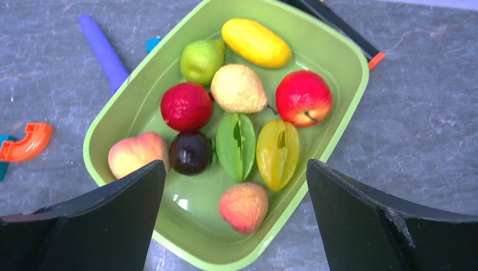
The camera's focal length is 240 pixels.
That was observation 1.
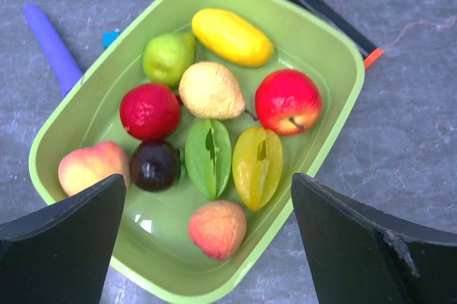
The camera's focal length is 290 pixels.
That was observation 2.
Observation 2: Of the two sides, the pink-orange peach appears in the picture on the left.
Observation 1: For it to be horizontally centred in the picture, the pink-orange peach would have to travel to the right.
